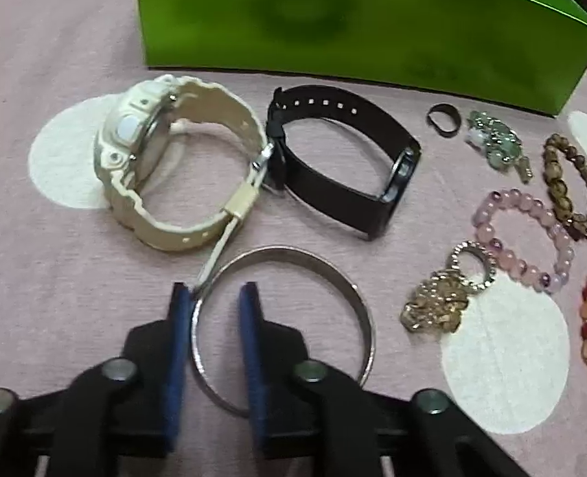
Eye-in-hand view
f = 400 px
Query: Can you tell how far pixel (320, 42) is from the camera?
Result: 178 millimetres or so.
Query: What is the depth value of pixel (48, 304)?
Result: That's 116 millimetres.
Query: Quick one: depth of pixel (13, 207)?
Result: Approximately 131 millimetres.
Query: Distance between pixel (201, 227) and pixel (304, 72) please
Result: 114 millimetres or so.
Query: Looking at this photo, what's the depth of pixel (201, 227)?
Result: Its depth is about 125 millimetres.
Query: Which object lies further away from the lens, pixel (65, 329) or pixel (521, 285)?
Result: Pixel (521, 285) is more distant.
